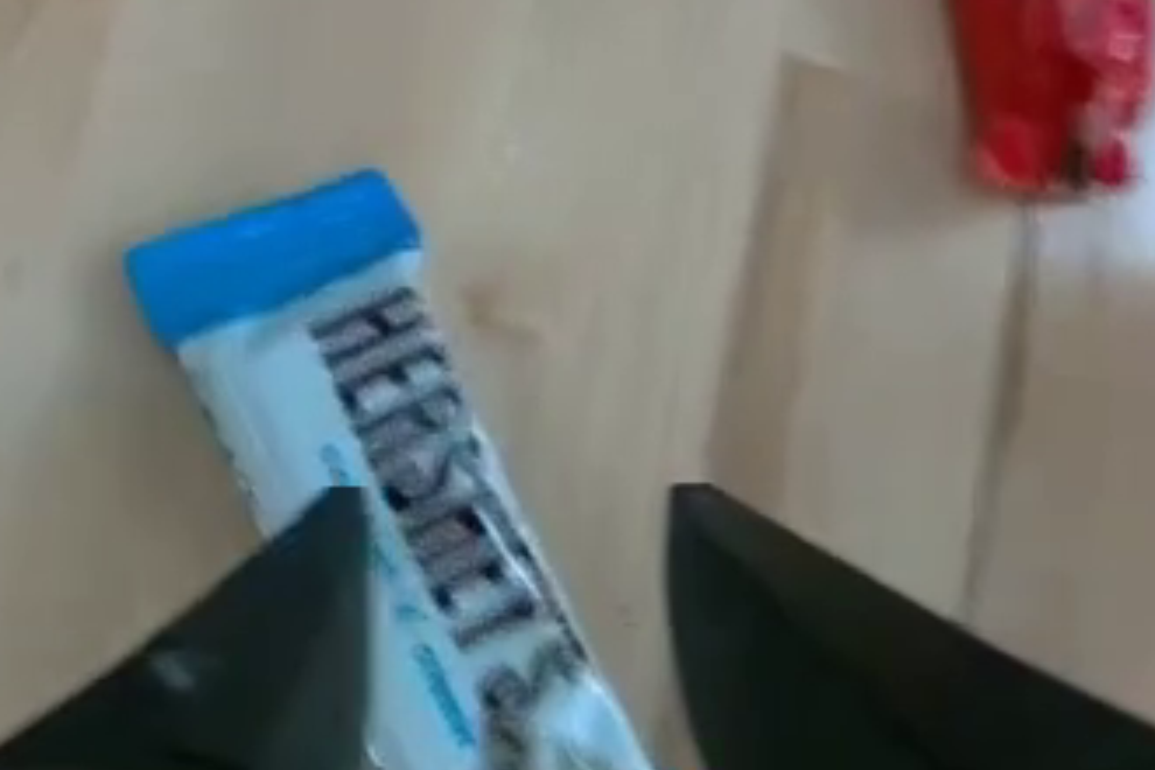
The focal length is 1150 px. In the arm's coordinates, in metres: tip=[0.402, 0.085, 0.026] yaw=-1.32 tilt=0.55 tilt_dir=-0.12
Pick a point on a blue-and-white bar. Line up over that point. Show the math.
Blue-and-white bar: pixel (414, 554)
Going straight down, the gripper lands at: (485, 545)
Offset right in the picture ≈ -0.009 m
Offset up in the picture ≈ -0.002 m
Picture right, in the arm's axes = (cos(yaw), sin(yaw)) = (cos(-1.32), sin(-1.32)) = (0.248, -0.969)
Picture up, in the arm's axes = (-sin(yaw), cos(yaw)) = (0.969, 0.248)
Move = offset right × picture right + offset up × picture up = -0.009 × (0.248, -0.969) + (-0.002) × (0.969, 0.248) = (-0.004, 0.008) m
Target = tip + move = (0.402, 0.085) + (-0.004, 0.008) = (0.398, 0.093) m
Length of the move = √((-0.004)² + 0.008²) = 0.009 m
Already lined up (within 0.02 m)? 0.009 < 0.02, so yes
